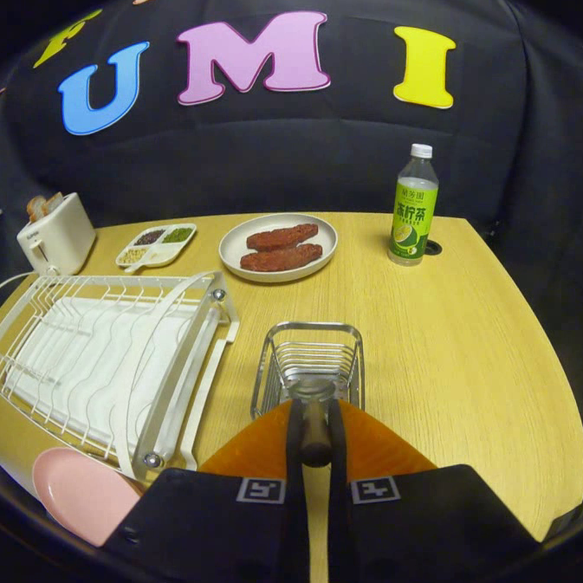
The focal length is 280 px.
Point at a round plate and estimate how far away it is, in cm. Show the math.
Pixel: (232, 245)
Opposite edges: (219, 247), (335, 247)
Apparent size = 335 - 219 = 116 px
Actual size ≈ 19.4 cm
Distance = focal length * actual size / apparent size = 280 * 19.4 / 116 = 46.8 cm
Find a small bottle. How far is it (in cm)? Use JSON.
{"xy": [417, 183], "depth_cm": 33.6}
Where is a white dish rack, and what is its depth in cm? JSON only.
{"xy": [90, 358], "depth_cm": 27.5}
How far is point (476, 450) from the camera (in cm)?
19.3
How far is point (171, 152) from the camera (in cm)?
52.6
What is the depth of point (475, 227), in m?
0.726
